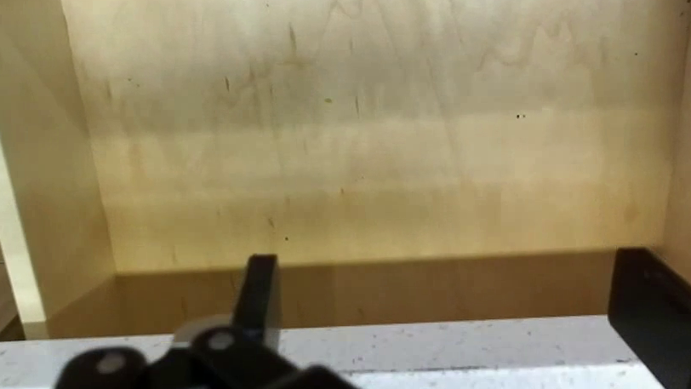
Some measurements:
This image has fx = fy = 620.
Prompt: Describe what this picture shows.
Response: A robot gripper's black fingers are in front of an empty light-wood compartment with a speckled whitish edge along the bottom.

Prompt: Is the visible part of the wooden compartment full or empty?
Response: empty

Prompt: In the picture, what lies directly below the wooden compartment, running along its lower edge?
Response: a whitish, speckled strip

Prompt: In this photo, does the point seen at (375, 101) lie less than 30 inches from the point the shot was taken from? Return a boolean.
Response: True

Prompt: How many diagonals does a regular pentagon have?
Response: five

